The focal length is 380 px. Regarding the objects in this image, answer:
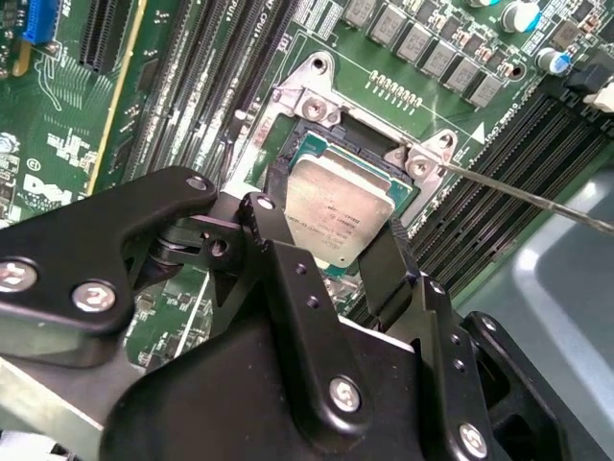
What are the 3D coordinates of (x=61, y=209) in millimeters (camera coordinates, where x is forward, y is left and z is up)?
(75, 49, 4)

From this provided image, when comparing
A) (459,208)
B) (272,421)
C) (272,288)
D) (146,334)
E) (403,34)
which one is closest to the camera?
(272,421)

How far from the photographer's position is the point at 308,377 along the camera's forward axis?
63 millimetres

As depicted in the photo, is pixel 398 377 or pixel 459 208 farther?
pixel 459 208

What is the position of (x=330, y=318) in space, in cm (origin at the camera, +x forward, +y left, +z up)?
(7.9, -0.5, -1.9)

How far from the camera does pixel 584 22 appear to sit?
0.408 ft

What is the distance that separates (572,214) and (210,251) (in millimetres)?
96

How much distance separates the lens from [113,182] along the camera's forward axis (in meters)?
0.14

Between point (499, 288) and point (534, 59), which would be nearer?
point (534, 59)

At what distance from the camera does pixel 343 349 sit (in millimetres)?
72

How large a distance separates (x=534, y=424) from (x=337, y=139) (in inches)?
4.16

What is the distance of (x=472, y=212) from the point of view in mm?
161

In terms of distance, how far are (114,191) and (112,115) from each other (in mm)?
33

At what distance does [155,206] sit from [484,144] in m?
0.12

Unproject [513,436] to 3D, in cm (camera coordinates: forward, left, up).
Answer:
(9.3, -5.2, -5.2)

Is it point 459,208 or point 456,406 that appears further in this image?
point 459,208

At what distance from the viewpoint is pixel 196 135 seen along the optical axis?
0.468ft

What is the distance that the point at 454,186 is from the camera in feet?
0.51

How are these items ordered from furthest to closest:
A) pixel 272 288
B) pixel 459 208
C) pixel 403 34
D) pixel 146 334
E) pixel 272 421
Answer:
pixel 146 334, pixel 459 208, pixel 403 34, pixel 272 288, pixel 272 421

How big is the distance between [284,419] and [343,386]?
1.1 cm

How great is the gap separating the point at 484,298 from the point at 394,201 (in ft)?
0.23

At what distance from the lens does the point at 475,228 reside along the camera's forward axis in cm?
16.7

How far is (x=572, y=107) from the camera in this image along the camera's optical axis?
126 mm
